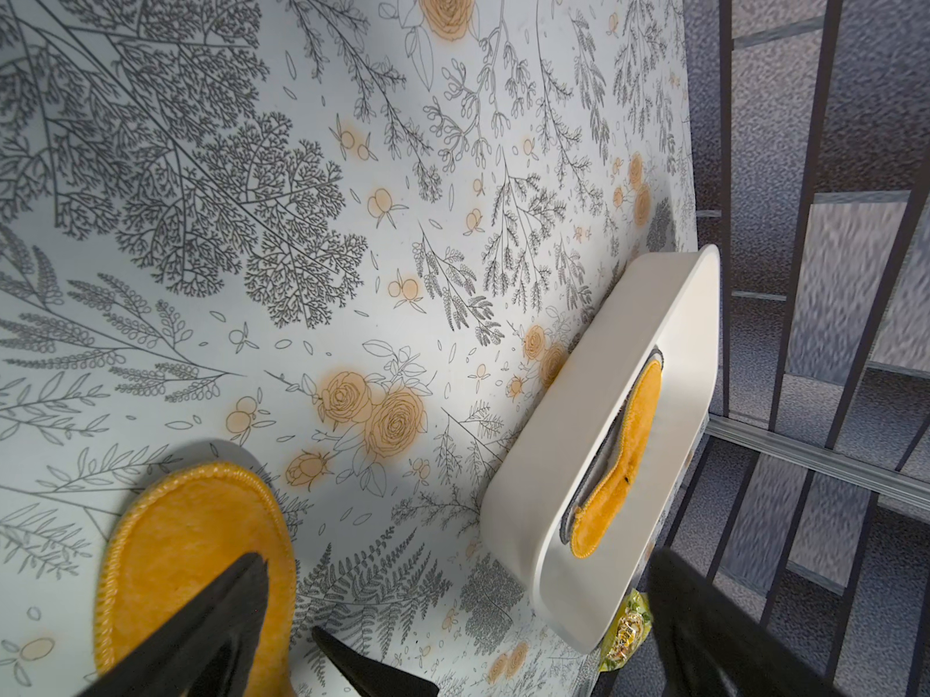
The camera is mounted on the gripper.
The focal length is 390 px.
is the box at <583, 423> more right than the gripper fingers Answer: yes
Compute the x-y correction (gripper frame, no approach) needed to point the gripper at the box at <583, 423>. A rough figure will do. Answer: right: 0.10 m, down: 0.09 m
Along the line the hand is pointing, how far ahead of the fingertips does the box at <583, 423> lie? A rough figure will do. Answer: 0.18 m
